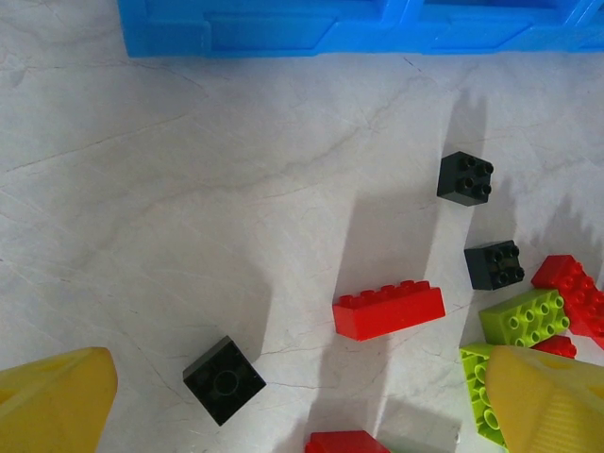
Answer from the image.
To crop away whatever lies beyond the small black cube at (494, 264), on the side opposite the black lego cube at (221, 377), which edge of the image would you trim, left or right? Right.
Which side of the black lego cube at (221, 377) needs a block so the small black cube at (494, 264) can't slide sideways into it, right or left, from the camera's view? Right.
